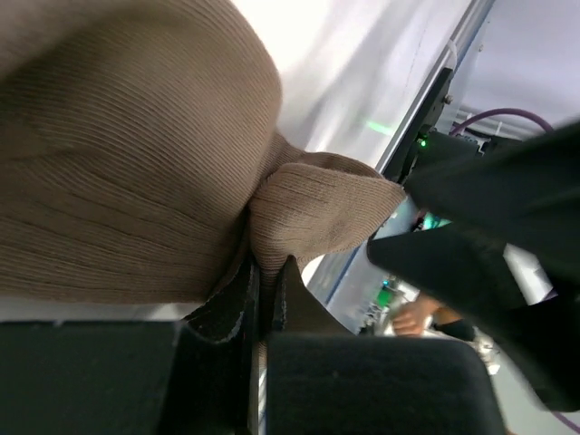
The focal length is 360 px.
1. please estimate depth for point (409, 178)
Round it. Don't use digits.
Thirteen centimetres
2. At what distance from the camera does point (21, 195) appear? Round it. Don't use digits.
Seven centimetres
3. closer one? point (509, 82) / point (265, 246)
Point (265, 246)
